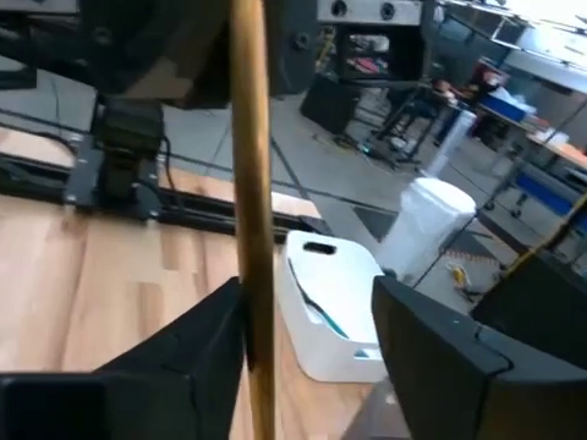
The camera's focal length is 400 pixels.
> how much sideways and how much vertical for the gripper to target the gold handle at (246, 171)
Left 18 mm / up 36 mm.
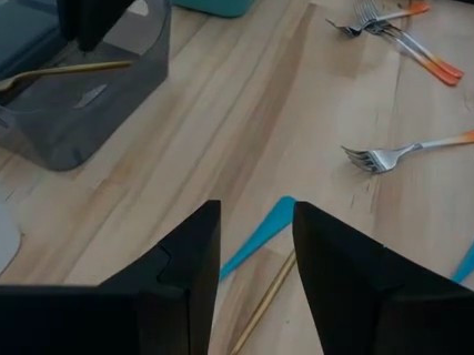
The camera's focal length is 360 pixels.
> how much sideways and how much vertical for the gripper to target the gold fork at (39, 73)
Left 189 mm / up 16 mm.
